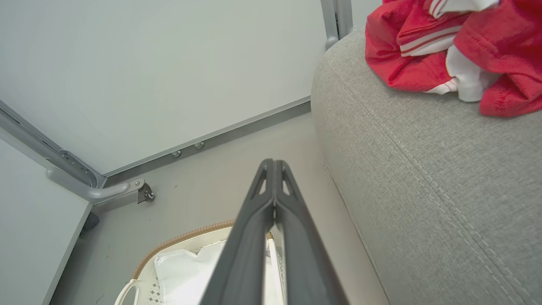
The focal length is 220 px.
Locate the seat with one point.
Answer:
(430, 175)

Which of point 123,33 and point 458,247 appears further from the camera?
point 123,33

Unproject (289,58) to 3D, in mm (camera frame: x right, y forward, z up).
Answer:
(53, 648, 275)

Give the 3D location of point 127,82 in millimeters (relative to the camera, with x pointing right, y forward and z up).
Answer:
(-416, 623, 201)

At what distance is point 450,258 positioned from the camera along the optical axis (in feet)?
0.536

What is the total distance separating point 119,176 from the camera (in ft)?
3.010

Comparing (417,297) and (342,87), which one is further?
(342,87)

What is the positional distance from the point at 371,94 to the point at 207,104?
55.9 cm

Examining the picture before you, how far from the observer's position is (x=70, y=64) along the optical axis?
564mm

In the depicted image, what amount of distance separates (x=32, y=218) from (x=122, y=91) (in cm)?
42.5

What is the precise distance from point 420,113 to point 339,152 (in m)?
0.121

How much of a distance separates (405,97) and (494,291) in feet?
0.568

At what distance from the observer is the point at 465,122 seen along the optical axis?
0.184 metres

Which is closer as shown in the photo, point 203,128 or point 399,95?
point 399,95

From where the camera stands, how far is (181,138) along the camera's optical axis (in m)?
0.788

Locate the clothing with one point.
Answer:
(452, 35)

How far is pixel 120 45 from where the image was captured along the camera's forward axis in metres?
0.555

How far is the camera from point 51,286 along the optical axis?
1.838 feet

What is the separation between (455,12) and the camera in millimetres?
170
